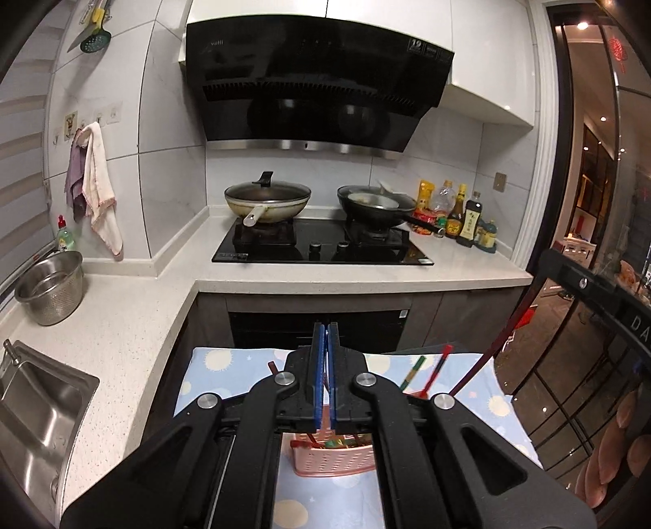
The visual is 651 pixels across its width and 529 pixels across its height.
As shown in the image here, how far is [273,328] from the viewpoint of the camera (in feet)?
2.53

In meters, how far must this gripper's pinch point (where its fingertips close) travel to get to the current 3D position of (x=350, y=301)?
0.64

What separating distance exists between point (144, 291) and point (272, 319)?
39.7 cm

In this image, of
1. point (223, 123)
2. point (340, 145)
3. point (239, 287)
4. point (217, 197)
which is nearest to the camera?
point (239, 287)

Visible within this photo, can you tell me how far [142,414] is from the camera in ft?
0.92

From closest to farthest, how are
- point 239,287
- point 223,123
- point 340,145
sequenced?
1. point 239,287
2. point 223,123
3. point 340,145

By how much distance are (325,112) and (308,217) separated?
50.5 centimetres

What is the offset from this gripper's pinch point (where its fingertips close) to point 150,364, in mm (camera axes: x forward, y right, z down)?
(230, -333, 156)

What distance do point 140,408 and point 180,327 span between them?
24.7 cm

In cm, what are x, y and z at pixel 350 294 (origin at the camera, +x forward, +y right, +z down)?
(73.7, 7.1, 9.0)

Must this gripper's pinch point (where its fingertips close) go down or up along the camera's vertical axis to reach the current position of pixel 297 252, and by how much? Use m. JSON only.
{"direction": "up", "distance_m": 0.073}

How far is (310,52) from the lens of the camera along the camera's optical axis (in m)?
0.57

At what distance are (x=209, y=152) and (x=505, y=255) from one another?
1.52 metres

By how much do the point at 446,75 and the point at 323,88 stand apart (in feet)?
1.48

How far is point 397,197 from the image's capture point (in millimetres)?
907

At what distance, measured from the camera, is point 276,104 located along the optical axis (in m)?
0.81

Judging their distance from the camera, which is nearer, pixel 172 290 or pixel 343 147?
pixel 172 290

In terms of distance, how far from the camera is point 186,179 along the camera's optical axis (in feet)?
2.72

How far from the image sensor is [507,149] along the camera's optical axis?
930 millimetres

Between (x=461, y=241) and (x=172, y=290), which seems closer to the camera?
(x=172, y=290)

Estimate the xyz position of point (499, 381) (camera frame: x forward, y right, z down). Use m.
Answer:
(1.251, 1.168, 0.792)

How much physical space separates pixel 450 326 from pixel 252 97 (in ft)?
3.91

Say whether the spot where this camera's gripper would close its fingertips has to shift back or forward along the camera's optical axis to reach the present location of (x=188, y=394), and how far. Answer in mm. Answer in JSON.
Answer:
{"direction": "forward", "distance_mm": 251}

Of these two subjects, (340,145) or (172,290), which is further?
(340,145)

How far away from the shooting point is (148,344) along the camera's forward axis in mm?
401

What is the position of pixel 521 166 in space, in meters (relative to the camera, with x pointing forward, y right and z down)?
(0.859, 0.936, -0.468)

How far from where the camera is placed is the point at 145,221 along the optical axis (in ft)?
1.81
